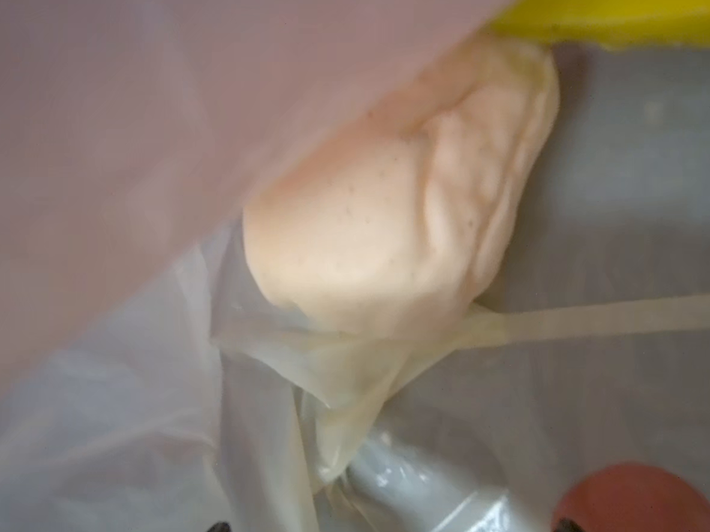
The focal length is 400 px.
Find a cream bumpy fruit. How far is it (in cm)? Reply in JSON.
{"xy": [376, 234], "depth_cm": 8.8}
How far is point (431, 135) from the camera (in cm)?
8.6
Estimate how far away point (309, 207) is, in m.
0.092
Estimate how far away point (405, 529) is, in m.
0.141
